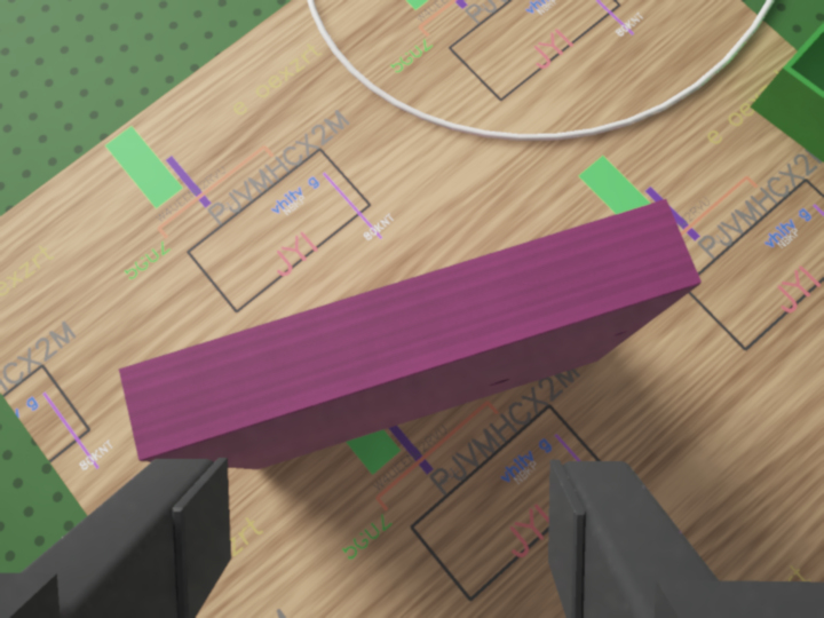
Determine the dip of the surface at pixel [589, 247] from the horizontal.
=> About 0°
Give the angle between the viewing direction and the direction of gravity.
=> About 13°
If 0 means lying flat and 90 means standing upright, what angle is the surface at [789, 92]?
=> About 90°
